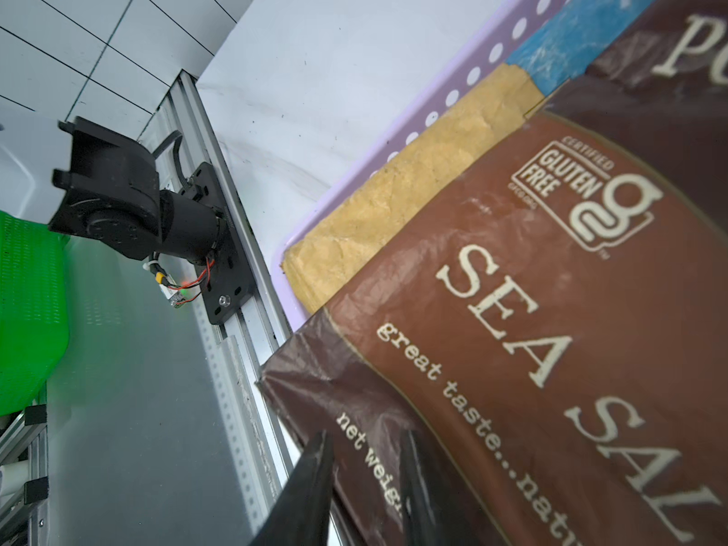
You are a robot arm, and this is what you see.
distance camera to the spot at (640, 487) (centimetres) = 7.7
farther one between the spot at (221, 460) and the spot at (506, 43) = spot at (221, 460)
3D dist the spot at (187, 428) to the spot at (221, 460) (centimetres) = 6.4
the spot at (197, 474) depth (centimetres) = 31.8
the spot at (494, 505) distance from viewpoint (centimetres) = 8.2
estimated 3D distance, the spot at (52, 407) to the spot at (197, 474) (centimetres) = 39.1
